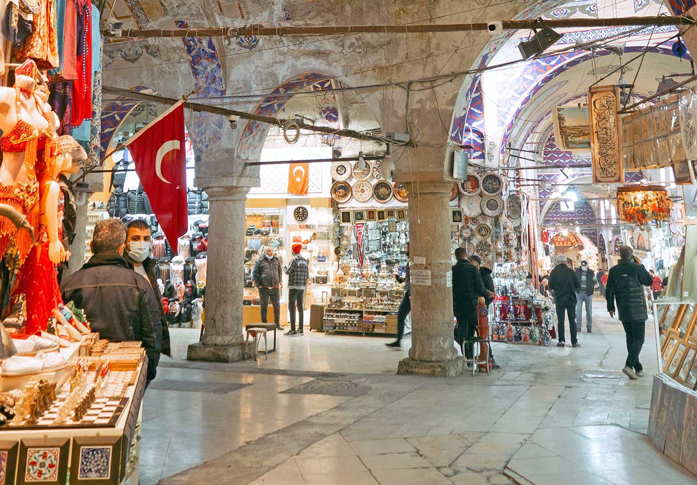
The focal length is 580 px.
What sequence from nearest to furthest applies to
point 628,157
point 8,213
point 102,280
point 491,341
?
1. point 8,213
2. point 102,280
3. point 628,157
4. point 491,341

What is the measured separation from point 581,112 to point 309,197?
24.1 ft

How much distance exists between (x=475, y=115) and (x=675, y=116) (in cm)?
846

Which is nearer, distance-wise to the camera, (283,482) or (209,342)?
(283,482)

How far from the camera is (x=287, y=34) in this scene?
16.7ft

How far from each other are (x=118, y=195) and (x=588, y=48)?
12.3 meters

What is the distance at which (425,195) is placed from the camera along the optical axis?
777cm

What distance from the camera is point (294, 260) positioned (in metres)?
13.0

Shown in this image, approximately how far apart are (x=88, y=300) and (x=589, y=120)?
7.18 meters

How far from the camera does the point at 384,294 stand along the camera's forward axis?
13.2 metres

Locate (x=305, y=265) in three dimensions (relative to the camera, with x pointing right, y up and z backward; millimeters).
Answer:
(-960, -513, -12961)

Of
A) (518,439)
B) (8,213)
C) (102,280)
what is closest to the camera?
(8,213)

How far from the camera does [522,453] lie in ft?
13.8

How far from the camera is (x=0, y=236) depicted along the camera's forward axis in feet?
8.83

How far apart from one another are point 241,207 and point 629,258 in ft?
19.0

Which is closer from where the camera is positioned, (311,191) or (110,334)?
(110,334)

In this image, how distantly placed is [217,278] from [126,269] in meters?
5.35

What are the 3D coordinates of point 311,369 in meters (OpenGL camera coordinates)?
(-0.54, -1.85, -8.38)

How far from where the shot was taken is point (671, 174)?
20.5 m

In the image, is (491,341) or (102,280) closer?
(102,280)

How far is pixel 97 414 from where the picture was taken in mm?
2307

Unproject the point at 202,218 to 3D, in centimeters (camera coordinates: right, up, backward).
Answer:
(-384, 64, -1513)

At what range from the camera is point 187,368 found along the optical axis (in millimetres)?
8352
